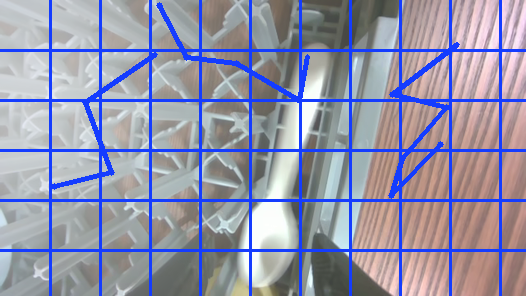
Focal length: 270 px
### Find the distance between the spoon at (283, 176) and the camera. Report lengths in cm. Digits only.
20.3

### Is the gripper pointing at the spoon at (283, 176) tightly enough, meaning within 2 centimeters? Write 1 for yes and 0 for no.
0

